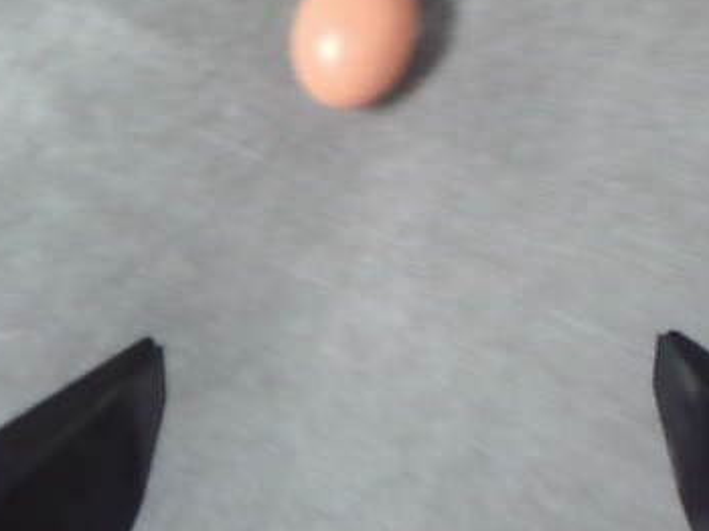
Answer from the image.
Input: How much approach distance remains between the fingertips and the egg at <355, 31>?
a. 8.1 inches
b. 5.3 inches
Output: a
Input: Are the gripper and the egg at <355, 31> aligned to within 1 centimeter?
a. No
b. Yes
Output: a
